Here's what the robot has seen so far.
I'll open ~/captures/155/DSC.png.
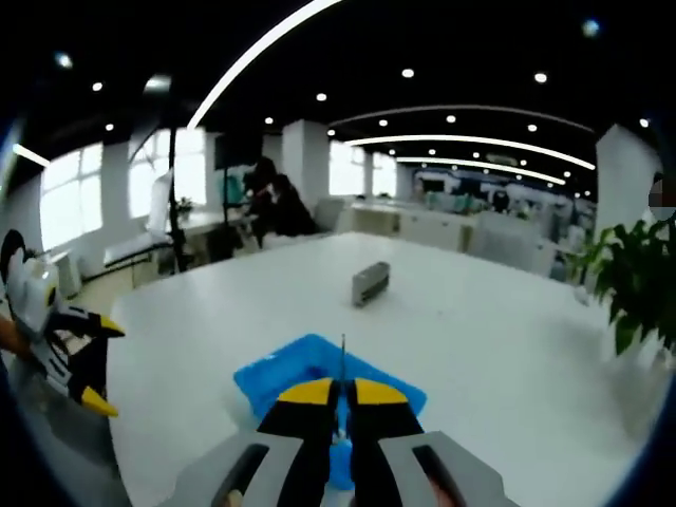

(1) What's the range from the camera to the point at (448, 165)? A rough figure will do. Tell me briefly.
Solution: I'd estimate 441 cm.
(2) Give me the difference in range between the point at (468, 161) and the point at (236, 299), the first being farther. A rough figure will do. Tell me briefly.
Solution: The point at (468, 161) is farther by 351 cm.
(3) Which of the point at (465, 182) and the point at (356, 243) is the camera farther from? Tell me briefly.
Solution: The farther one is the point at (465, 182).
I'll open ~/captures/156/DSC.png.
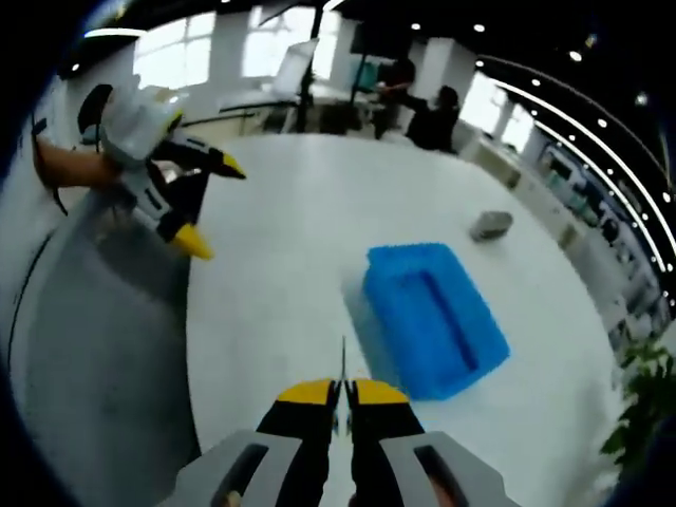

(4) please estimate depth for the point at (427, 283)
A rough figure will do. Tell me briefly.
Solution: About 29 cm from the camera.
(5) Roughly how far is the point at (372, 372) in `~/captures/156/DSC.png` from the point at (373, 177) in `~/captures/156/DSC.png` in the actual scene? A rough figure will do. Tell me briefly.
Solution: Straight line: 42 cm.
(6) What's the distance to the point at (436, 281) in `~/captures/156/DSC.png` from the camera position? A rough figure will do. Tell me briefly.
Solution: Around 29 cm.
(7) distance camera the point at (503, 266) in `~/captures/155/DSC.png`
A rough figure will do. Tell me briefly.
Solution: Around 73 cm.
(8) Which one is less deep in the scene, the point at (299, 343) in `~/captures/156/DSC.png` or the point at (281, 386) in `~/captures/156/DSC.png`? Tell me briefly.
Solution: The point at (281, 386) in `~/captures/156/DSC.png`, it seems.
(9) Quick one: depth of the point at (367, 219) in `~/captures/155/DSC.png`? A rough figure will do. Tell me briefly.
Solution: I'd estimate 331 cm.
